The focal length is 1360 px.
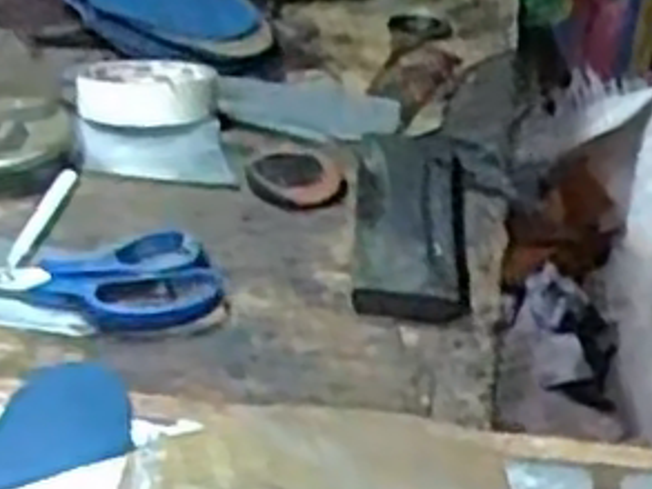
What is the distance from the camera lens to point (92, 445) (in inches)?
21.15

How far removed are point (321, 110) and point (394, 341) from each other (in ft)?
0.833

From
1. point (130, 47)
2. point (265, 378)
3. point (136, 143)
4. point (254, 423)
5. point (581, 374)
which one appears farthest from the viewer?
point (581, 374)

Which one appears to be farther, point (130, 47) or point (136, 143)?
point (130, 47)

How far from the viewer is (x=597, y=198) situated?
1212 mm

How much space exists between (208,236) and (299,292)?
2.51 inches

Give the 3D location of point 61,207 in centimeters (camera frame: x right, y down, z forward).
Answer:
(-14.5, -2.0, 73.8)

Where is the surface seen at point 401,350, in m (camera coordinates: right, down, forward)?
(0.035, 0.050, 0.641)

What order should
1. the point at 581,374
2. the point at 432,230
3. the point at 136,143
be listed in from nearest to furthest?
the point at 432,230 < the point at 136,143 < the point at 581,374

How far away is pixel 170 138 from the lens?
2.602 feet

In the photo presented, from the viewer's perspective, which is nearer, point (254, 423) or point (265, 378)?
point (254, 423)

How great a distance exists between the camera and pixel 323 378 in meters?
0.624

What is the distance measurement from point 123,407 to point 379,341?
0.468 ft

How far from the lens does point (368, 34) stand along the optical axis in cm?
95.5

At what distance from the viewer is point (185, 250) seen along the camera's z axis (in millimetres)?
691

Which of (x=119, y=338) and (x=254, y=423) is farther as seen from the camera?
(x=119, y=338)

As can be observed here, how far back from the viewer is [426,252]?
2.242 feet

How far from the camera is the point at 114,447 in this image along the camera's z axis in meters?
0.538

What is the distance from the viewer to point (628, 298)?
3.461 ft

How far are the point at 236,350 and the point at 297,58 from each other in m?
0.346

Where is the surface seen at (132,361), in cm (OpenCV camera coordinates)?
(-8.9, 5.4, 62.3)

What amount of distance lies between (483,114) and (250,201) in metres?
0.193

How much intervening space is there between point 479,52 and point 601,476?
1.554 ft
